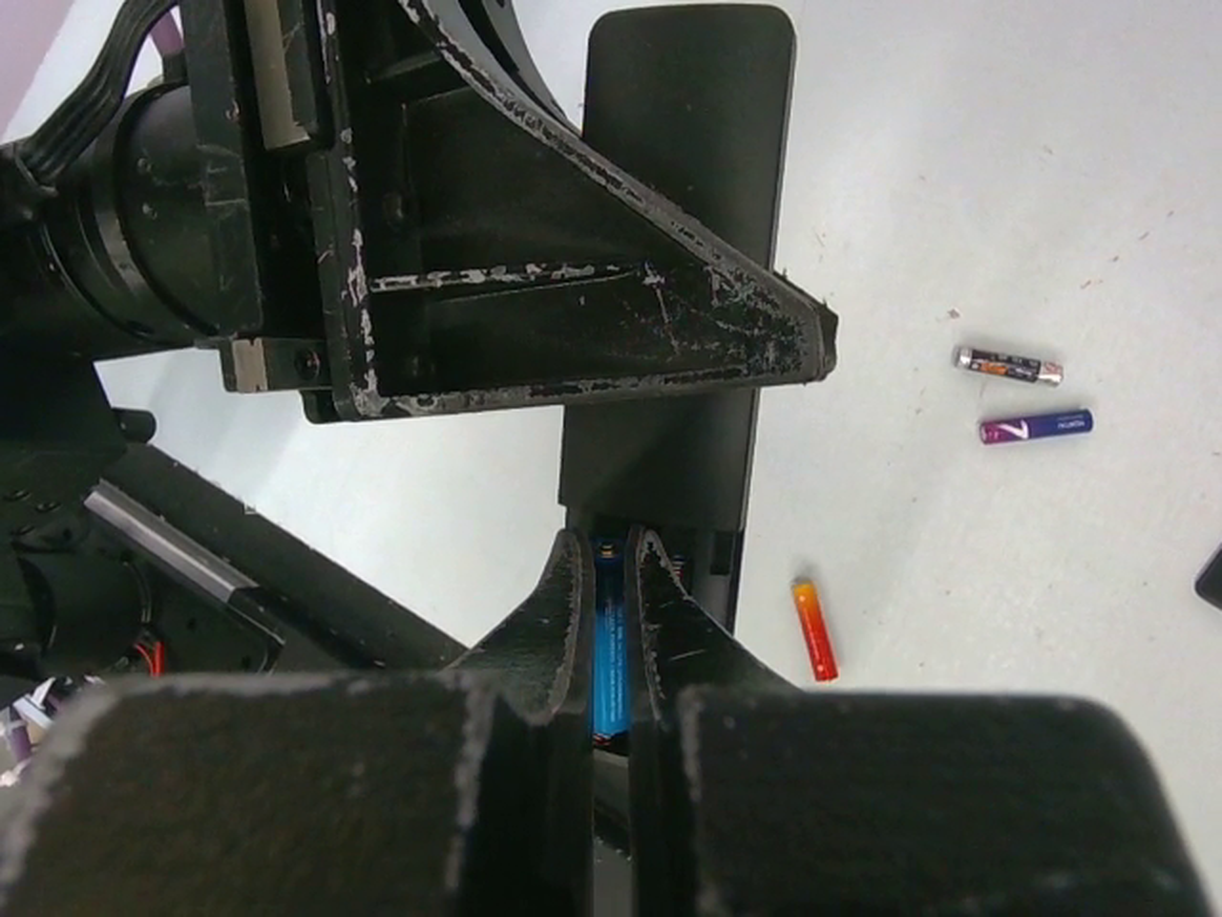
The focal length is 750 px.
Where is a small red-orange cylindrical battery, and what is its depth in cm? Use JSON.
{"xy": [804, 591], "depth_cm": 33.6}
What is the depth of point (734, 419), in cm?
14.5
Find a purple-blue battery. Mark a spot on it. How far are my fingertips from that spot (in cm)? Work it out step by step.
Where the fingertips would meet: at (613, 548), depth ≈ 14.9 cm
Purple-blue battery: at (1072, 421), depth ≈ 31.8 cm
Ahead = object depth - fingertip depth = 31.8 - 14.9 = 16.9 cm
Right of the fingertips ≈ 19.6 cm
Down from the fingertips ≈ -3.5 cm
Straight-line distance = √(ahead² + right² + down²) = √(16.9² + 19.6² + (-3.5)²) = 26.1 cm
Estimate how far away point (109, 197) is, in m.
0.156
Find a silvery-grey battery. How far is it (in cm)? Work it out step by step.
Position in the image: (978, 362)
Opposite edges: (956, 357), (1061, 375)
Size in the image = √((1061 - 956)² + (375 - 357)²) = 107 px
Real size ≈ 4.4 cm
Depth = focal length × real size / size in the image = 750 × 4.4 / 107 = 30.8 cm
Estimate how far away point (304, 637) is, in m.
0.392
